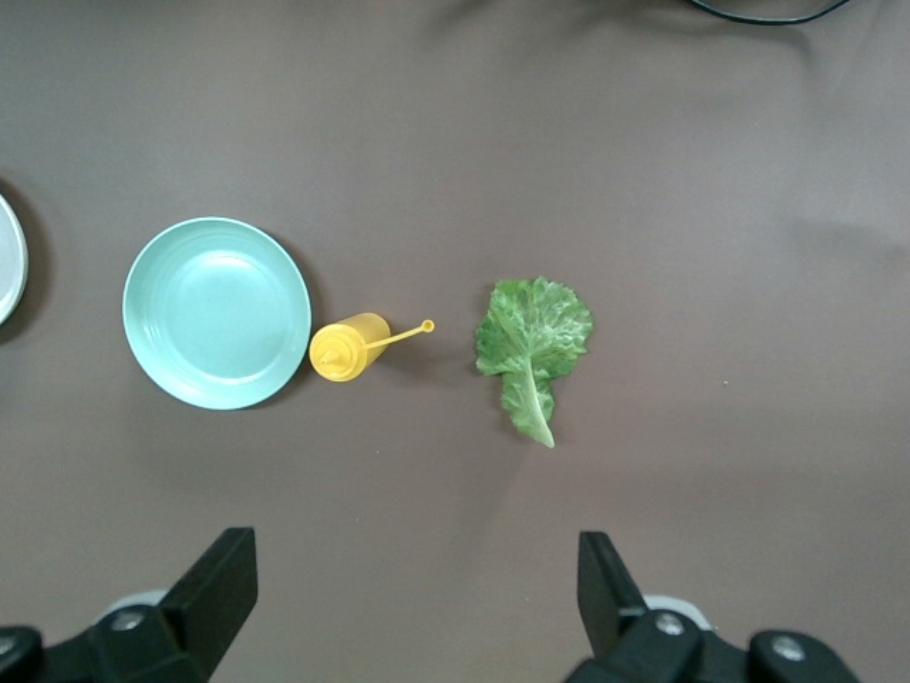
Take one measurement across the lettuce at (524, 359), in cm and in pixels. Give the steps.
Real span: about 14.0 cm
Edge pixels: (507, 410), (551, 282)
Span in the image = sqrt((551 - 507)^2 + (410 - 282)^2) = 135 px
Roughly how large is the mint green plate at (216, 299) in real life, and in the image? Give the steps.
Real span: about 19.8 cm
Edge pixels: (216, 218), (216, 409)
Span in the image = 409 - 218 = 191 px
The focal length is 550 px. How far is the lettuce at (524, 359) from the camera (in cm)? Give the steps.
Distance = focal length * real span / span in the image = 550 * 14.0 / 135 = 57.0 cm
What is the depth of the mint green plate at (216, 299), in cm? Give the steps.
Distance = focal length * real span / span in the image = 550 * 19.8 / 191 = 57.0 cm
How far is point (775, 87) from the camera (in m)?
0.546
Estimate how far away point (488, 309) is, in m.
0.583
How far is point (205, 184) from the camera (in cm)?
57.6
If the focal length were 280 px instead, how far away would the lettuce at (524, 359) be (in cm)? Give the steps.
Distance = focal length * real span / span in the image = 280 * 14.0 / 135 = 29.0 cm
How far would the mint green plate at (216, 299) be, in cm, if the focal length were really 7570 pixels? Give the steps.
Distance = focal length * real span / span in the image = 7570 * 19.8 / 191 = 784.7 cm
